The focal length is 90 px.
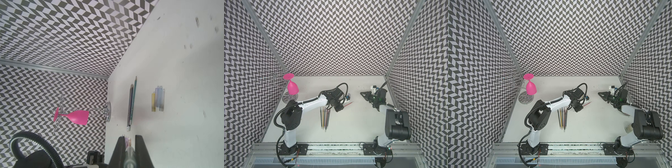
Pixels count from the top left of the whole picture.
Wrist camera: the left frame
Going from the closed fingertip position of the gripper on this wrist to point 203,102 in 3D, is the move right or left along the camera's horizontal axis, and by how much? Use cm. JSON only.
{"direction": "right", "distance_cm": 13.3}

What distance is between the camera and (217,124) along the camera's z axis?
11.1 centimetres

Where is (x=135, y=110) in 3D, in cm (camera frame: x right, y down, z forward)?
(8.7, 8.9, 33.0)

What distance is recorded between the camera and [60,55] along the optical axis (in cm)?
66.5

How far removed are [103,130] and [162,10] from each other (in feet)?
2.707

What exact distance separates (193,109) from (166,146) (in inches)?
3.93

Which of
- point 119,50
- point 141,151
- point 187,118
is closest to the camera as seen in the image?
point 141,151

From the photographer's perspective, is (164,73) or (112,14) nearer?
(164,73)

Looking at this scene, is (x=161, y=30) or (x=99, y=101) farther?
(x=99, y=101)

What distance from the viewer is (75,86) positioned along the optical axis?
0.832 metres

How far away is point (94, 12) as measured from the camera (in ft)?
1.215

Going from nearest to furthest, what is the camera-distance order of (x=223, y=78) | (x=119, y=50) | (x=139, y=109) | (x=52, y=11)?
(x=223, y=78) < (x=139, y=109) < (x=52, y=11) < (x=119, y=50)

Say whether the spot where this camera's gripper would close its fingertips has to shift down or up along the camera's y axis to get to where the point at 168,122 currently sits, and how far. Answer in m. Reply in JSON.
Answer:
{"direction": "down", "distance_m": 0.024}

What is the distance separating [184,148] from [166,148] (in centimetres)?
4.6

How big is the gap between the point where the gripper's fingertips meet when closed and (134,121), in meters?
0.257

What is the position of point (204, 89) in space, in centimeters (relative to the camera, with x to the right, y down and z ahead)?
(14.9, 0.8, 13.2)

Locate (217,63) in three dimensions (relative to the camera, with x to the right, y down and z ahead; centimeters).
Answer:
(15.7, -2.9, 12.0)

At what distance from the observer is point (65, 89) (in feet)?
2.660

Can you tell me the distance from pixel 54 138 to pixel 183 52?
0.892 m

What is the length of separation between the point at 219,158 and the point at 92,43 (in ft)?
1.869

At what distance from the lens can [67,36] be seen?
500 mm

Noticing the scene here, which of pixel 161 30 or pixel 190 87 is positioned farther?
pixel 161 30

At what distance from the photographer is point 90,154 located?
0.247 m

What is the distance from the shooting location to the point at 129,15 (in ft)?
1.180

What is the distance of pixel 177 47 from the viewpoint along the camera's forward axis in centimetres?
19.2

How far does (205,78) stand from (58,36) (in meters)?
0.592

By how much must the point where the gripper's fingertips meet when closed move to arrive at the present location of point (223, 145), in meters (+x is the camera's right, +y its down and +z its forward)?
(0.135, 0.022, 0.009)
